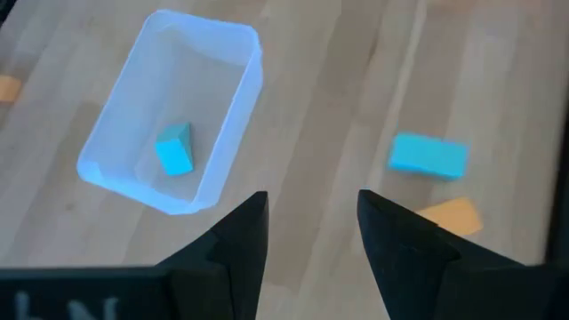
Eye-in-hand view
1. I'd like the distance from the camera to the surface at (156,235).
12.3 inches
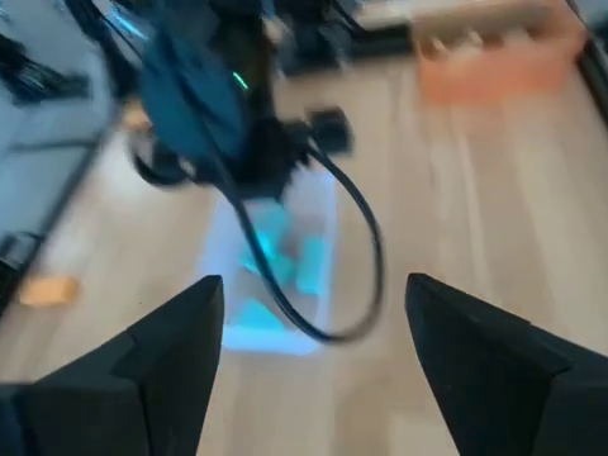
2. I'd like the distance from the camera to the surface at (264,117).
12.6 inches
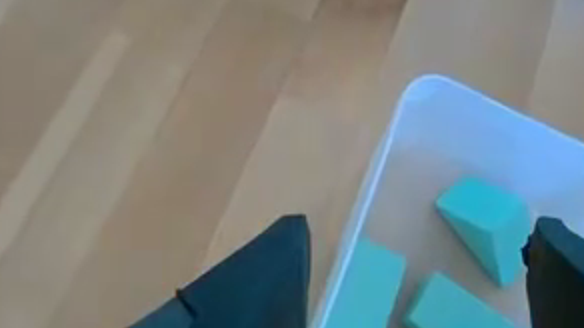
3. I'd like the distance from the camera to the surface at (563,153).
12.4 inches
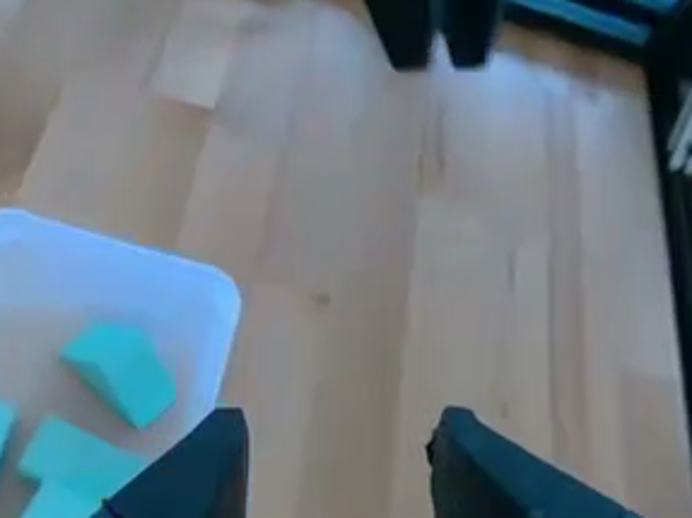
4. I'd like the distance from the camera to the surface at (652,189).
25.4 inches
